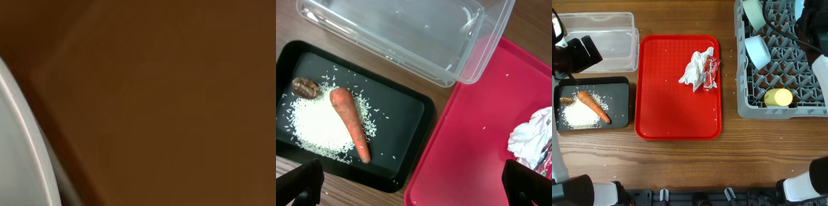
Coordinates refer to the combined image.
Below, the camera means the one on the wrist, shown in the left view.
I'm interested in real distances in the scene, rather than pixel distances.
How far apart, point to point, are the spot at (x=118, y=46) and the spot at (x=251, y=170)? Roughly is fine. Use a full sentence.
A straight line from the spot at (x=118, y=46) to the spot at (x=251, y=170) would be 0.26 meters long.

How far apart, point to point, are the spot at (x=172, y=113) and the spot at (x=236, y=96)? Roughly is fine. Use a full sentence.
A straight line from the spot at (x=172, y=113) to the spot at (x=236, y=96) would be 0.09 meters long.

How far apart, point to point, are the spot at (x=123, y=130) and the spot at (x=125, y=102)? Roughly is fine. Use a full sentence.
A straight line from the spot at (x=123, y=130) to the spot at (x=125, y=102) would be 0.04 meters long.

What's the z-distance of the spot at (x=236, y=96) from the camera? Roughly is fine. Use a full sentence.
From where the picture was taken, the spot at (x=236, y=96) is about 0.50 meters away.

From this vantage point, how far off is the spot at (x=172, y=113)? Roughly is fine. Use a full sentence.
Looking through the camera, the spot at (x=172, y=113) is about 0.54 meters away.

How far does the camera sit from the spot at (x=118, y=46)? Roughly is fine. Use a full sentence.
Seen from the camera, the spot at (x=118, y=46) lies at a depth of 0.57 meters.

